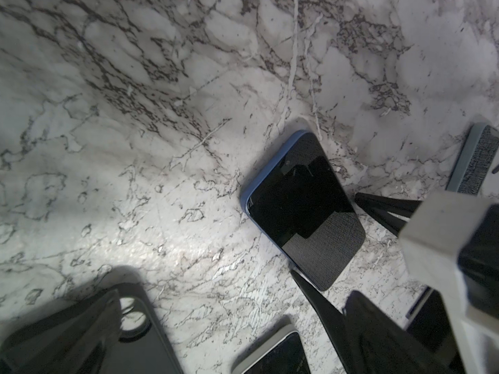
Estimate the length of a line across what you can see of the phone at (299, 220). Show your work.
Physical size ~ 7.1 cm
Opposite edges: (275, 244), (340, 183)
Size in the image = sqrt((340 - 275)**2 + (244 - 183)**2) = 89 px
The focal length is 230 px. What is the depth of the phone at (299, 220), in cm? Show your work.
Depth = focal length * physical size / size in the image = 230 * 7.1 / 89 = 18.3 cm
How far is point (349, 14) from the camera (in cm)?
16.0
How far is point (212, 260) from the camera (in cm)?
16.3
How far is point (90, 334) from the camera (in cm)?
7.8
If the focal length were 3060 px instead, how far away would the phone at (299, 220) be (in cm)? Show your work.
Depth = focal length * physical size / size in the image = 3060 * 7.1 / 89 = 244.1 cm
